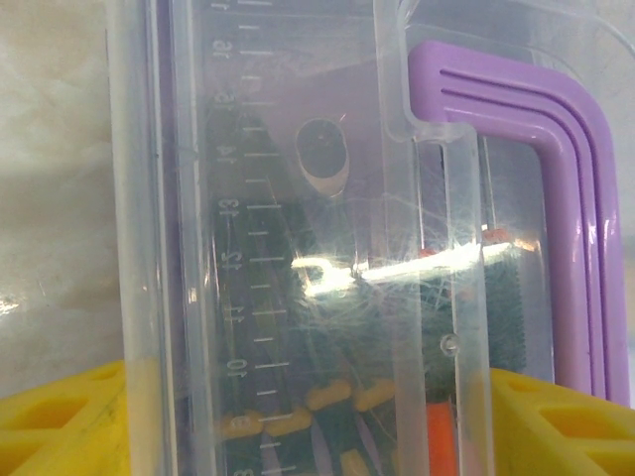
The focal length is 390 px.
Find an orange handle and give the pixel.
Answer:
(444, 436)

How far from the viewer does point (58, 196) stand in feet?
0.535

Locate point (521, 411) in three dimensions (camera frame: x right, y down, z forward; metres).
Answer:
(0.038, 0.031, 0.070)

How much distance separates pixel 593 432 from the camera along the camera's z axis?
0.227ft

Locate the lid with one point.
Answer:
[248,198]

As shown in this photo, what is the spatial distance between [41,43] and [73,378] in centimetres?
15.2

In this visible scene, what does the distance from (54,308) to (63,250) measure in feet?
0.081

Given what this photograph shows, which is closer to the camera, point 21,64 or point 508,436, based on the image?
point 508,436

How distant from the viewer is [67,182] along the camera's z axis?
0.165m

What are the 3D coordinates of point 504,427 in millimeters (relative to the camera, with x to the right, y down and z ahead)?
(38, 36, 75)

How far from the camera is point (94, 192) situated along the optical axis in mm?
170

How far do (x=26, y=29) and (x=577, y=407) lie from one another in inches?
8.75

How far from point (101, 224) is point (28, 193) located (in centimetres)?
2.9

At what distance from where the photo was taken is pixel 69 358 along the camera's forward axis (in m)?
0.163

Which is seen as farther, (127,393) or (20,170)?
(20,170)

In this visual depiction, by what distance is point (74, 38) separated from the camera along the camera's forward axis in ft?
0.550

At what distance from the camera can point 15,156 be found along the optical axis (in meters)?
0.156

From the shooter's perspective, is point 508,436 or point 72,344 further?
point 72,344

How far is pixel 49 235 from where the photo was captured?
0.161 metres
